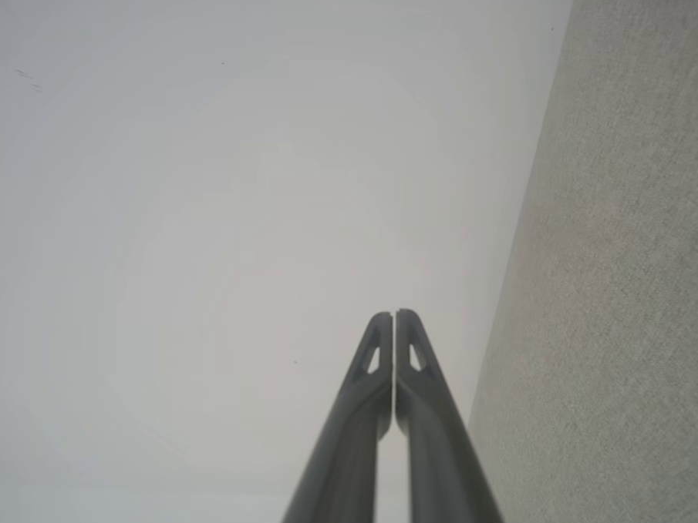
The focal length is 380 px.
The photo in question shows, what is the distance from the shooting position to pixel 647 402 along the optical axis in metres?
0.173

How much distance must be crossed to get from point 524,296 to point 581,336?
0.117 m

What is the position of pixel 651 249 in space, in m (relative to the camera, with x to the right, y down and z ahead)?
(0.150, -0.006, 0.172)

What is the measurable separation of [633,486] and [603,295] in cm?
10.2

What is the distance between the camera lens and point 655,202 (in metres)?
0.170

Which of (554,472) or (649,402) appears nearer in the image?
(649,402)

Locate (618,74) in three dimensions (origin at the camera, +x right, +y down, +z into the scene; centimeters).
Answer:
(16.0, -11.2, 20.6)

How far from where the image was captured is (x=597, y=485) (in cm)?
21.4

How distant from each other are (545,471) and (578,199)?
0.694ft

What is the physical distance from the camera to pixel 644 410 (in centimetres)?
17.4

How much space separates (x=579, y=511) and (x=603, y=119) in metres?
0.255

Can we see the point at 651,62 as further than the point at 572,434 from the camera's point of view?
No

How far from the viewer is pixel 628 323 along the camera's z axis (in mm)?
187

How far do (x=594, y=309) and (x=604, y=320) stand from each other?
0.011 metres

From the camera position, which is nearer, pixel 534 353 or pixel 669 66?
pixel 669 66

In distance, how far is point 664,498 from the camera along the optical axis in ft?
0.527

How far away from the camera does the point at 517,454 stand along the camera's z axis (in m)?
0.346

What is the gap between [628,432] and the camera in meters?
0.187

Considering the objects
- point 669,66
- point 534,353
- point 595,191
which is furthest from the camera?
point 534,353

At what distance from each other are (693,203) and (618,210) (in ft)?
0.175

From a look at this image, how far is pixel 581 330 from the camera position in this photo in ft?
0.767

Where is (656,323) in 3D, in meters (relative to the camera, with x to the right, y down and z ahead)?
(0.148, 0.030, 0.167)

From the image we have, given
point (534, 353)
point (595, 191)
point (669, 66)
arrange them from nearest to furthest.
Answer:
point (669, 66) < point (595, 191) < point (534, 353)
